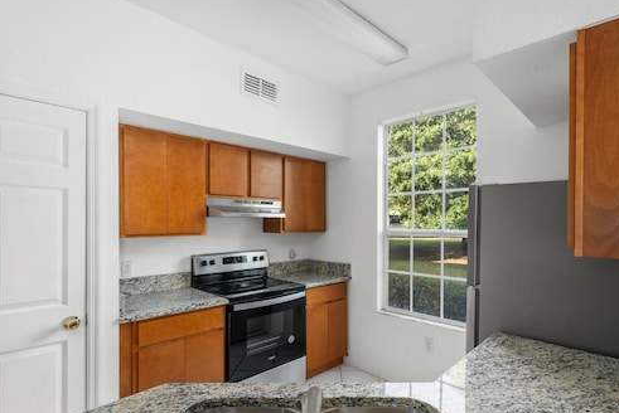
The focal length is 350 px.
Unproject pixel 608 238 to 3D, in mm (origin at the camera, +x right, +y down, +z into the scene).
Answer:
(790, 87, 912)

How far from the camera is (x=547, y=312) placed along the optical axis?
5.04ft

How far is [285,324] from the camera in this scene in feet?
9.05

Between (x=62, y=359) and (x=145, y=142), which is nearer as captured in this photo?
(x=62, y=359)

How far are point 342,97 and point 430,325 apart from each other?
222 cm

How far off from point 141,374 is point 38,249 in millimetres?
905

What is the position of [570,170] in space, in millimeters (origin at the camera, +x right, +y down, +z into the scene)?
(762, -102, 1016)

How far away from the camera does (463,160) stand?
2.73 metres

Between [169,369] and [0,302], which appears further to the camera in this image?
[169,369]

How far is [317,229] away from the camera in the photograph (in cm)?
349

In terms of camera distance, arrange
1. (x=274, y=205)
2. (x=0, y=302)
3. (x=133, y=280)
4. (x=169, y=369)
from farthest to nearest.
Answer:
(x=274, y=205) → (x=133, y=280) → (x=169, y=369) → (x=0, y=302)

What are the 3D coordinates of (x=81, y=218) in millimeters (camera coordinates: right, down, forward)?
(-1222, 69, 1872)

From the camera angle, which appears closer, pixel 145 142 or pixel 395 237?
pixel 145 142

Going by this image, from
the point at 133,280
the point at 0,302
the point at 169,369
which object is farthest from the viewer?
the point at 133,280

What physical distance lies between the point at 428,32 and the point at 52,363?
2.90 meters

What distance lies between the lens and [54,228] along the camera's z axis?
70.4 inches

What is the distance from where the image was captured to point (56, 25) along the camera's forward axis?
5.91 ft

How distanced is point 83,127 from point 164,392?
5.05 feet

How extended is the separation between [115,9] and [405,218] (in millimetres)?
2520

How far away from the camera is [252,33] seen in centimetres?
235

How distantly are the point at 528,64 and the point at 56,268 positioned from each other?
7.46ft

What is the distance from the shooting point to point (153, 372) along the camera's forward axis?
2.07 m

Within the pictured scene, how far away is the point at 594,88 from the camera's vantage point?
941mm
